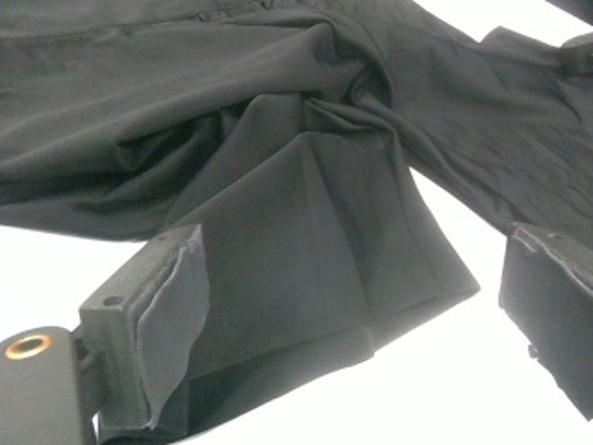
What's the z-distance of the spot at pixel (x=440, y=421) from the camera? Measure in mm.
140 mm
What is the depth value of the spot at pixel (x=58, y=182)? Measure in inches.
6.7 in
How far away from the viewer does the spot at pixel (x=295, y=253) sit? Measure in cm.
16.3 cm
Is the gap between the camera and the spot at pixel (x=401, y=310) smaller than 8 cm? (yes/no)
no
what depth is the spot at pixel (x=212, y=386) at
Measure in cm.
12.4 cm
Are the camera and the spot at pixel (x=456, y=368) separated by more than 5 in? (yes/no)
yes
